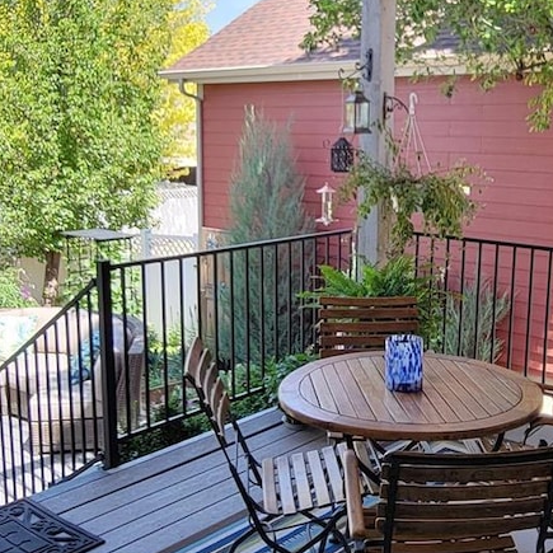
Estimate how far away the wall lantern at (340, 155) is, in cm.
555.1
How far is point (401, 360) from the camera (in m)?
2.799
